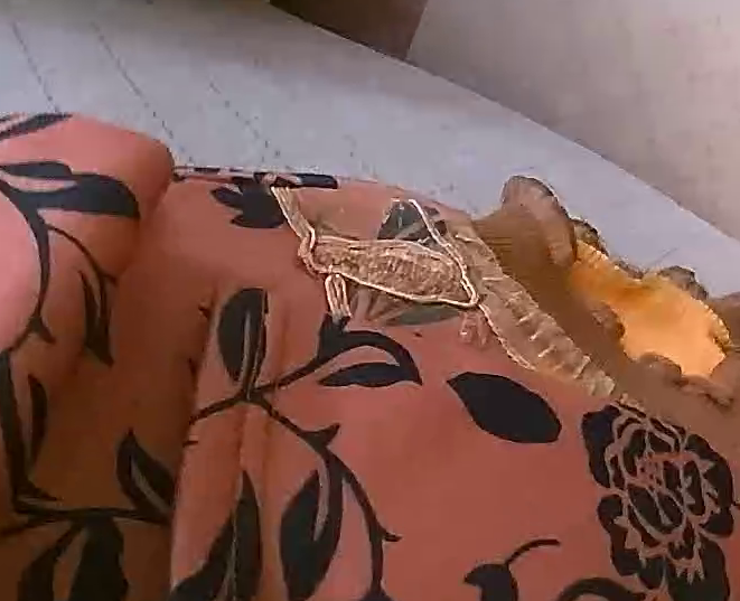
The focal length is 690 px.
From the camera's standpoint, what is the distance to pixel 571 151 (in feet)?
1.185

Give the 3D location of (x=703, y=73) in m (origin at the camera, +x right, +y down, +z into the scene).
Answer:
(0.210, -0.148, 0.377)

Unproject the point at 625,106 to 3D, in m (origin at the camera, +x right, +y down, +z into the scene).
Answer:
(0.159, -0.123, 0.393)

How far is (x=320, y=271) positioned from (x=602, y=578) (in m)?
0.111

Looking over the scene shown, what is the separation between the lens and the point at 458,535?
14.4cm

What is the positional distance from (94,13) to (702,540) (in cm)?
30.1

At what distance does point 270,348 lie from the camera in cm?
16.1

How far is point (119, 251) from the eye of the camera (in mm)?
131

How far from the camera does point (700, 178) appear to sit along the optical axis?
0.412 metres

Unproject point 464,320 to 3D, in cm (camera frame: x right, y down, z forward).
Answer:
(2.8, 0.5, 20.4)

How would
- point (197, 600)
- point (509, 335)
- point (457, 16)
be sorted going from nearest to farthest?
point (197, 600), point (509, 335), point (457, 16)

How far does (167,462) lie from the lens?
13.8 centimetres

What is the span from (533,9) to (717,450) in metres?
0.265

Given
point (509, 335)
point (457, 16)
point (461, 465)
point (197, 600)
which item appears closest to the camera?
point (197, 600)

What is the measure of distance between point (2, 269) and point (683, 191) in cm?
41.7

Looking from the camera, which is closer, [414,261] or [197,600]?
[197,600]

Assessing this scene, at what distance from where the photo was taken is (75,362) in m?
0.114

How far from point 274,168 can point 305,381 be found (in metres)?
0.105

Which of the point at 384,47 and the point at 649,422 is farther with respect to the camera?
the point at 384,47

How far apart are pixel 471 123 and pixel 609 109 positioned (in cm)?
12.3

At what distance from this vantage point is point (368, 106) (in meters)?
0.296

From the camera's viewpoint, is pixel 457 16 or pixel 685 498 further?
pixel 457 16

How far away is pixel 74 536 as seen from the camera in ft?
0.383
